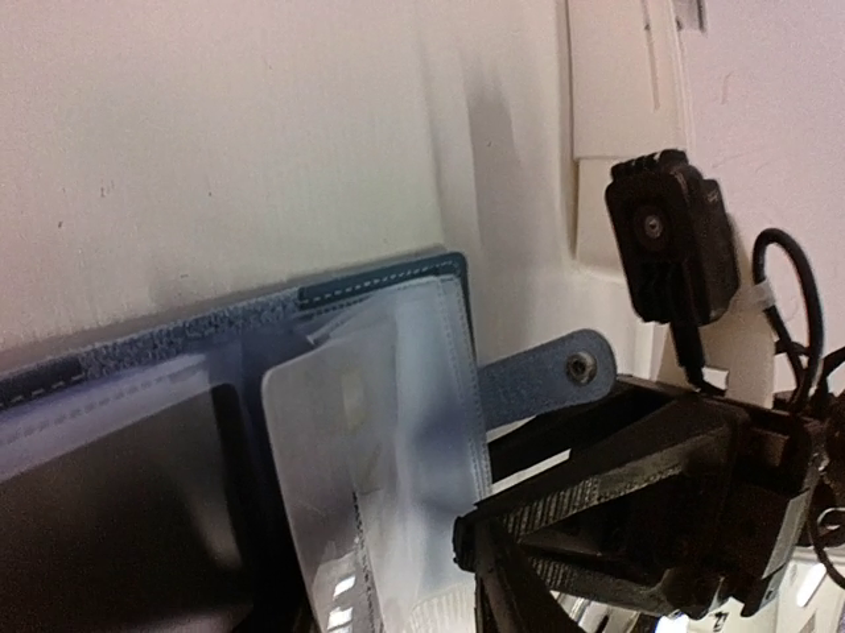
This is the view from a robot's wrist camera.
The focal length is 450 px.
Someone meant to say 'the left one' of the pale card located at [346, 462] and the dark card located at [119, 514], as the camera sees them, but said 'the right one' by mistake. Which did they intend, the dark card located at [119, 514] or the pale card located at [346, 462]?

The dark card.

From the camera's view, the dark card located at [119, 514] is on which side of the pale card located at [346, 462]: right or left?

Left.

